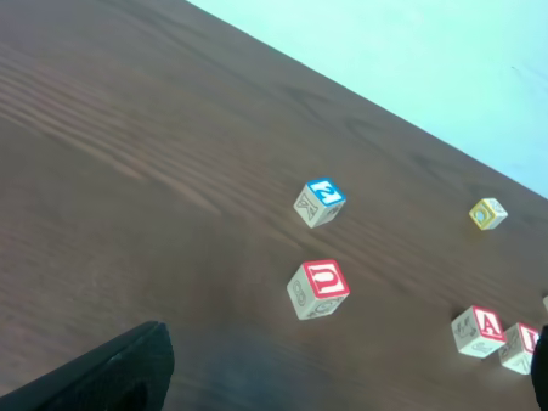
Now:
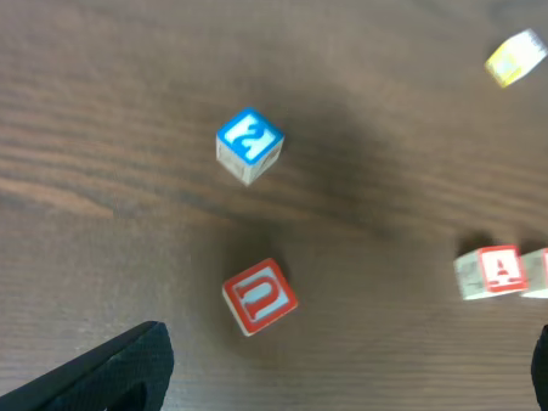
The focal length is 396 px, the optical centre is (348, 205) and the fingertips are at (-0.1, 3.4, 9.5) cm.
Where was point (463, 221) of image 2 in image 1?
[455, 300]
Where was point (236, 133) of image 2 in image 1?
[318, 187]
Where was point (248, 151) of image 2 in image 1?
[324, 198]
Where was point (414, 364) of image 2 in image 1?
[422, 384]
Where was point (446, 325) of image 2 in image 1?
[444, 364]
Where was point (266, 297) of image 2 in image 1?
[329, 281]
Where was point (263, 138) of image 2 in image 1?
[333, 195]
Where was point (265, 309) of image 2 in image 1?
[328, 288]
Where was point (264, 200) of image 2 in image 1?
[321, 240]
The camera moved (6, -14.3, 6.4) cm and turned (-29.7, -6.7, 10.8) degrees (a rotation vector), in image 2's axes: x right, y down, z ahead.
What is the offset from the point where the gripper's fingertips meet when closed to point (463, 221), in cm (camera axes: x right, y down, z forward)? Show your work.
Same point in image 1: (455, 300)
Lens distortion: small
With the camera's turn undone = (455, 300) rotated by (29.7, 6.7, -10.8) degrees = (508, 62)
Shift in y = 62 - 221 = -159 px
Pixels from centre = 62 - 205 = -143 px
Depth = (focal length * move down - pixels from centre * move ahead) / shift = (396 * (-14.3) - (-143) * 6.4) / (-159) = (-5662.8 - (-915.2)) / (-159) = -4747.6 / (-159) = 29.9 cm
Right of the camera = (x - centre x) * depth / focal length = (463 - 348) * 29.9 / 396 = 8.7 cm
Down from the camera = (y - centre y) * depth / focal length = (221 - 205) * 29.9 / 396 = 1.2 cm
From the fingertips = (right, down, depth) - fingertips = (8.7, 1.2, 29.9) - (-0.1, 3.4, 9.5) = (8.8, -2.2, 20.4) cm
Between the fingers? no
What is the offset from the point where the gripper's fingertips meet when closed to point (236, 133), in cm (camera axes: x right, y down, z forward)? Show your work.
Same point in image 1: (318, 187)
Lens distortion: small
With the camera's turn undone = (318, 187) rotated by (29.7, 6.7, -10.8) degrees = (339, -41)
Shift in y = -41 - 133 = -174 px
Pixels from centre = -41 - 205 = -246 px
Depth = (focal length * move down - pixels from centre * move ahead) / shift = (396 * (-14.3) - (-246) * 6.4) / (-174) = (-5662.8 - (-1574.4)) / (-174) = -4088.4 / (-174) = 23.5 cm
Right of the camera = (x - centre x) * depth / focal length = (236 - 348) * 23.5 / 396 = -6.6 cm
Down from the camera = (y - centre y) * depth / focal length = (133 - 205) * 23.5 / 396 = -4.3 cm
From the fingertips = (right, down, depth) - fingertips = (-6.6, -4.3, 23.5) - (-0.1, 3.4, 9.5) = (-6.5, -7.7, 14.0) cm
Between the fingers? no
